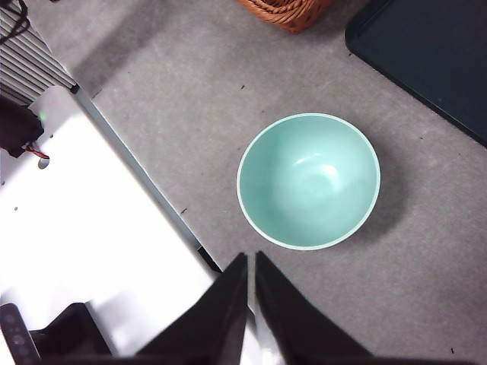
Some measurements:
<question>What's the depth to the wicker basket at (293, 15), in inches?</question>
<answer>13.1 in</answer>
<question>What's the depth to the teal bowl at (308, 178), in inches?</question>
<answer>13.4 in</answer>
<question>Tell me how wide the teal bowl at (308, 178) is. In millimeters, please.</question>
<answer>119 mm</answer>
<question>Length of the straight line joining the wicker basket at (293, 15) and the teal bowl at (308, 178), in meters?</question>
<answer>0.159 m</answer>
